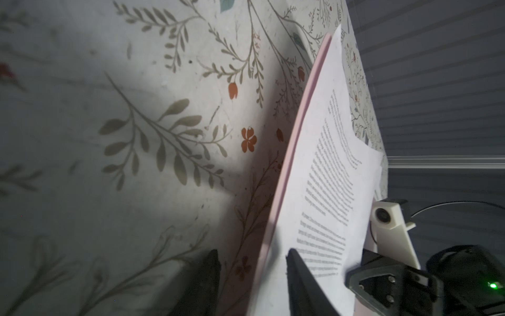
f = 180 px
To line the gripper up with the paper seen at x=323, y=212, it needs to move 0.063 meters to the right.
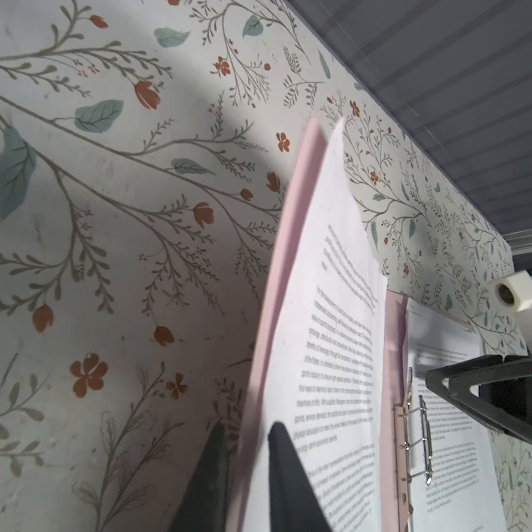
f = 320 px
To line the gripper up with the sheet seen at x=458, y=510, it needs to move 0.217 meters to the right.
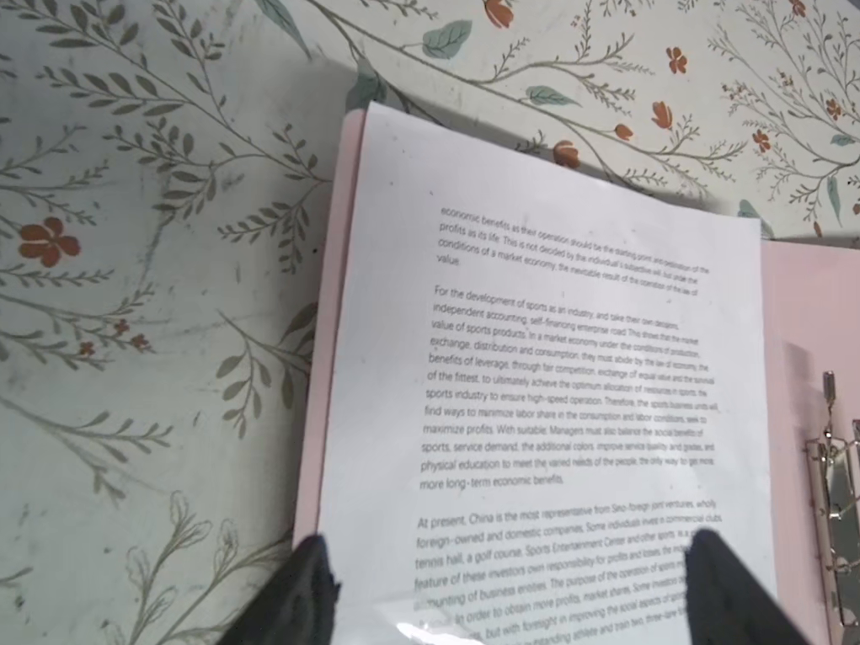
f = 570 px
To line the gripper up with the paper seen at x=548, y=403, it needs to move 0.018 meters to the right.
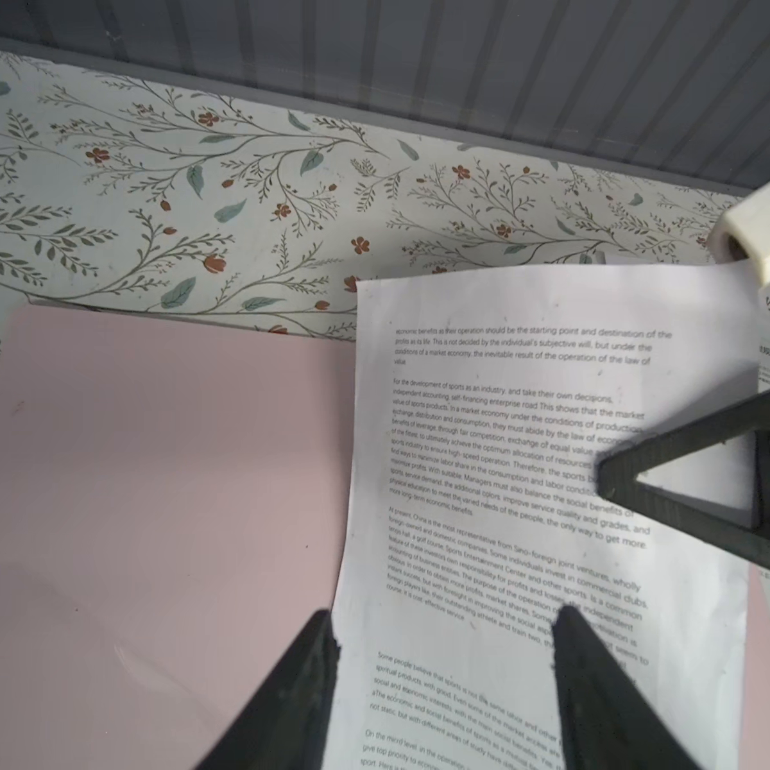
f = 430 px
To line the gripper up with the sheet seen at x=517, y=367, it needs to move 0.038 meters to the right.
